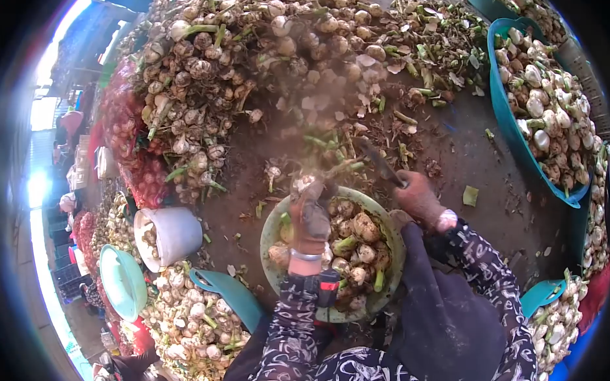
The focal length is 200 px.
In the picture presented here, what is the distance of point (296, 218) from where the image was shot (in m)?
0.318

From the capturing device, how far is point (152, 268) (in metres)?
0.573

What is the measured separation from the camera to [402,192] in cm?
31.9

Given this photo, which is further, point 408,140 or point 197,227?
point 197,227

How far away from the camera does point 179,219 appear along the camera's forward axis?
65.2cm

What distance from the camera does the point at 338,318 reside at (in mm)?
447

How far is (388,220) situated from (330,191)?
0.149 metres

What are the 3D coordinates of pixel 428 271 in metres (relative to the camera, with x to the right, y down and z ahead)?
(0.151, 0.098, 0.198)

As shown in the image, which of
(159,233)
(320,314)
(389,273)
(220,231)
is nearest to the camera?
(389,273)

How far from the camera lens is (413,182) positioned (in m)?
0.318

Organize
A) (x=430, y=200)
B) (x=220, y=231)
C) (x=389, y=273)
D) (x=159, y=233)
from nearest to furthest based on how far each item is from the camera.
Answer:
(x=430, y=200) < (x=389, y=273) < (x=159, y=233) < (x=220, y=231)

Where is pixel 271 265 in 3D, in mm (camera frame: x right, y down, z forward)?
(-93, 201, 518)

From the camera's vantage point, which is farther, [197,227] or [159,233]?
[197,227]

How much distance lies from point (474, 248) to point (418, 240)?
0.121 m

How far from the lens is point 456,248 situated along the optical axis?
0.856ft

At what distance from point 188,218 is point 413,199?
0.769 meters

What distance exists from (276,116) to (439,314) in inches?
24.28

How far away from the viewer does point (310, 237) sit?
32.6 cm

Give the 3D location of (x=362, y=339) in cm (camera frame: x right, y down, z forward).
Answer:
(19.5, 51.5, 53.8)

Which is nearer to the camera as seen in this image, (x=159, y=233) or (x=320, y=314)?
(x=320, y=314)

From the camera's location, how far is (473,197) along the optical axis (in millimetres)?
400

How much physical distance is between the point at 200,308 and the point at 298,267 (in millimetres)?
376

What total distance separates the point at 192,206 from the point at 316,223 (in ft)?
2.065
